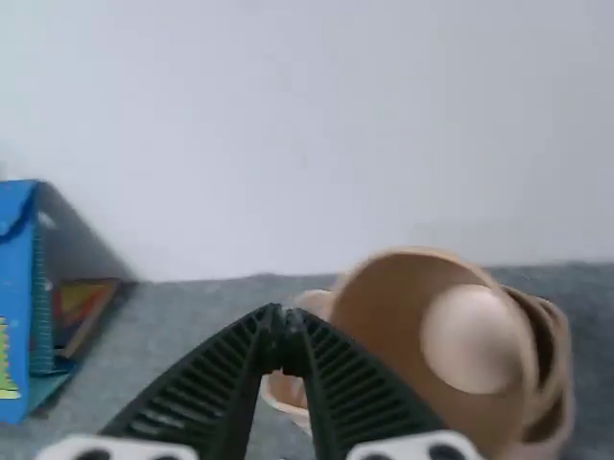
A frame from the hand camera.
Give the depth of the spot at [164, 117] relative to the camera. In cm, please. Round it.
38 centimeters, roughly.
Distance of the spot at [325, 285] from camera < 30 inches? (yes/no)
yes
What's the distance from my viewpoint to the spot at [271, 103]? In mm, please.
Around 349 millimeters.
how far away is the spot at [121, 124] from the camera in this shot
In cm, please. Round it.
It's 40 centimeters away.
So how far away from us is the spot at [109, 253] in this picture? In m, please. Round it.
Maybe 0.58 meters.
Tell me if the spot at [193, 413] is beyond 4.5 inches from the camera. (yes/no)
no
